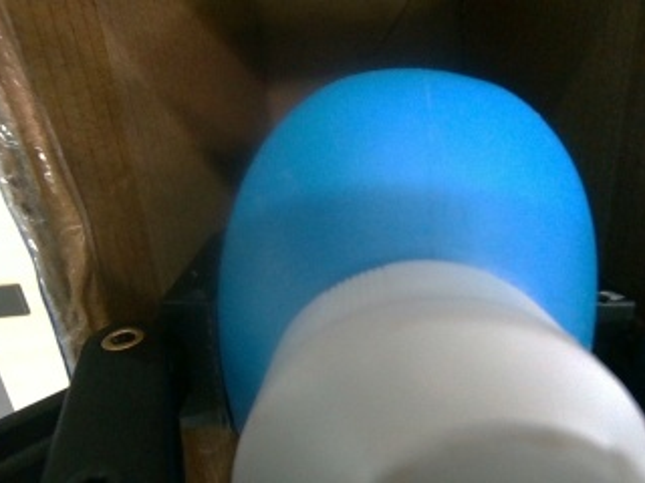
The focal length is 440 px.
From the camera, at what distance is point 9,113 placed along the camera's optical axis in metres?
0.052

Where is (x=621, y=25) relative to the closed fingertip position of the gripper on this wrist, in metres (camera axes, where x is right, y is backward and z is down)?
(0.040, 0.039, -0.045)

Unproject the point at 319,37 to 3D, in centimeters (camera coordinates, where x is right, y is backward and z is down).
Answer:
(-0.1, -19.8, -9.3)

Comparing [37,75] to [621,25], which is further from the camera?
[621,25]

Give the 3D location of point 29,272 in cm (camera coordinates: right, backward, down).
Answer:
(-17.9, -27.0, 1.9)

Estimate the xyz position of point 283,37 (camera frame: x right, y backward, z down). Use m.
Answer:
(-0.018, -0.198, -0.093)

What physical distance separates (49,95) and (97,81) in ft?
0.036

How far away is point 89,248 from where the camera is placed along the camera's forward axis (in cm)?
6.3

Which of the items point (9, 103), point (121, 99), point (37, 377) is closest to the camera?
point (9, 103)

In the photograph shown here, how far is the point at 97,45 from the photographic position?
2.60 inches

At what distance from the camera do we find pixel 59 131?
5.8cm

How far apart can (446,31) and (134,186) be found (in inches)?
6.68

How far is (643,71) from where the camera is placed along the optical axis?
0.072m

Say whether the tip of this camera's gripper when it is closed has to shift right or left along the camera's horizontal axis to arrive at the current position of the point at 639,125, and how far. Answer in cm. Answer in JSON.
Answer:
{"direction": "right", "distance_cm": 3.8}

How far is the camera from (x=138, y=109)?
77mm

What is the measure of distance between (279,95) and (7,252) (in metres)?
0.194

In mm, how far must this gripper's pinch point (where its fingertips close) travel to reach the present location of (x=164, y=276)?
52

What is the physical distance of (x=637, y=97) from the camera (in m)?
0.070

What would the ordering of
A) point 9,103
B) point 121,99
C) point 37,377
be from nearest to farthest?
1. point 9,103
2. point 121,99
3. point 37,377

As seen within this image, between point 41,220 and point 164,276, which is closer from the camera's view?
point 41,220

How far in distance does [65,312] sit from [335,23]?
177 millimetres

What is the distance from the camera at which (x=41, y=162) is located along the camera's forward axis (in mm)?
55

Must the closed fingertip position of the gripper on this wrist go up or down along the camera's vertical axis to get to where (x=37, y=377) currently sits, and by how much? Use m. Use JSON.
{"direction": "down", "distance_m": 0.083}

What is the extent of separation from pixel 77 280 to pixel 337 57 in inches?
6.71

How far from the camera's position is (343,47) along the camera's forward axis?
7.82 inches
